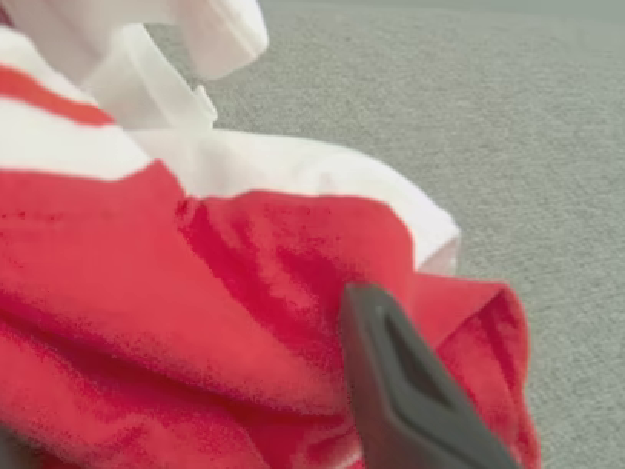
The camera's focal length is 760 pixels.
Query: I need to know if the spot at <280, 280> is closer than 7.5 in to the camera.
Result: Yep
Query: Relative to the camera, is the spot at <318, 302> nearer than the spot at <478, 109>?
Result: Yep
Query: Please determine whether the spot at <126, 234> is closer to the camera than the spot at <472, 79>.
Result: Yep
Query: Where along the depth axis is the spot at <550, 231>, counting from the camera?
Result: It's roughly 10.6 in from the lens.
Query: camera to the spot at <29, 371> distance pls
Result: Depth: 3.0 in.
